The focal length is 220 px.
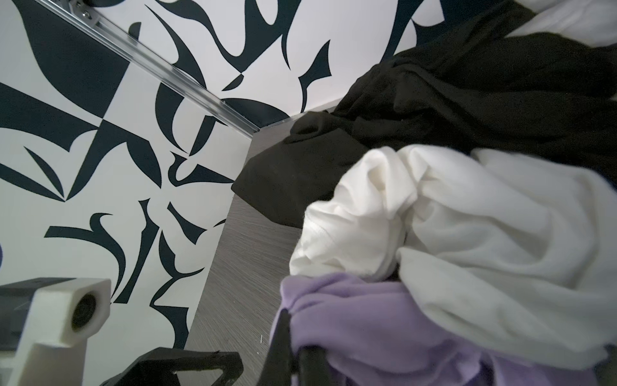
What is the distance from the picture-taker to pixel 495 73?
16.8cm

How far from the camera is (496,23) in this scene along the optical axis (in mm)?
187

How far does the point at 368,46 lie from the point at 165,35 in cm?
37.1

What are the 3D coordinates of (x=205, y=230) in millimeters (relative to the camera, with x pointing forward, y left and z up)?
(575, 239, -90)

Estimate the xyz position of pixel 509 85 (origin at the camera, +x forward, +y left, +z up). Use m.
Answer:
(0.160, -0.159, 0.076)

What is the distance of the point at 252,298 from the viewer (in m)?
0.367

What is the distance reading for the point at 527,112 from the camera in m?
0.123

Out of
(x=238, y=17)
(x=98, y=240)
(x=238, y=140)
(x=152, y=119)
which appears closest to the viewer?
(x=238, y=17)

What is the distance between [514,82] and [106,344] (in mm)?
729

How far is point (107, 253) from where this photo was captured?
0.448m

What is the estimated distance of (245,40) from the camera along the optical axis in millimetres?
362

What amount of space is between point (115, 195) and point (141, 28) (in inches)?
12.22

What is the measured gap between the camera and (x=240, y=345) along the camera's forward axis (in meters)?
0.350

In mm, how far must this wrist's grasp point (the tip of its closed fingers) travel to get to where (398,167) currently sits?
82

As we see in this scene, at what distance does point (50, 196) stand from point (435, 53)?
24.67 inches

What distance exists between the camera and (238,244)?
0.458 metres

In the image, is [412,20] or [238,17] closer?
[412,20]

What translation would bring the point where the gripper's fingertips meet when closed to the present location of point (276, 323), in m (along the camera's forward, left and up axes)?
(-0.005, 0.007, 0.001)

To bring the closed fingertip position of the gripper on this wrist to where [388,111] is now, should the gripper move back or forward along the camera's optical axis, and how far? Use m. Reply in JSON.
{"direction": "forward", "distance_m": 0.089}

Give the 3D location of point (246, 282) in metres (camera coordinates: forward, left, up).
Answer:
(0.393, 0.089, -0.150)

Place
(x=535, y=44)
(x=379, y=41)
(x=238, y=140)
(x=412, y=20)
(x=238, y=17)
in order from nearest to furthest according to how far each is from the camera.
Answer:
(x=535, y=44), (x=412, y=20), (x=379, y=41), (x=238, y=17), (x=238, y=140)

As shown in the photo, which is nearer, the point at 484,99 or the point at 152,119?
the point at 484,99

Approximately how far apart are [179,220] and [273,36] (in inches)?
17.05

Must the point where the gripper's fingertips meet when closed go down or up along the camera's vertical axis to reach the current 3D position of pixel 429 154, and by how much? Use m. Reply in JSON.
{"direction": "up", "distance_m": 0.068}

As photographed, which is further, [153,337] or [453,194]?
[153,337]

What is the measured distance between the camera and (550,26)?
0.162m

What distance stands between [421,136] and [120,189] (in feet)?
1.814
